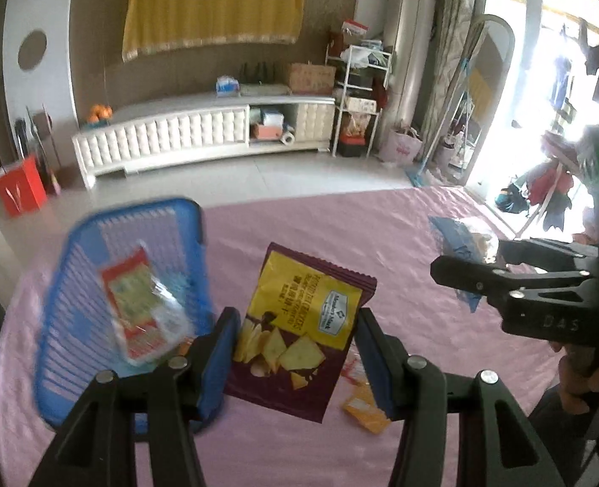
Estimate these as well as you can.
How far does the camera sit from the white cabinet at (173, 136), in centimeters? 132.1 cm
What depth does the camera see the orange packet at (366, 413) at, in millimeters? 242 mm
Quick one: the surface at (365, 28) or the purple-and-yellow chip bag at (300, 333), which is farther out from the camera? the surface at (365, 28)
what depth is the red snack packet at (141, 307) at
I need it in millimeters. 246 mm
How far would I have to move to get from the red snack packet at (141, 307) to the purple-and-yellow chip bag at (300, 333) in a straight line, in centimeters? 22.9 cm
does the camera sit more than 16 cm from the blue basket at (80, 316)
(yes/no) yes
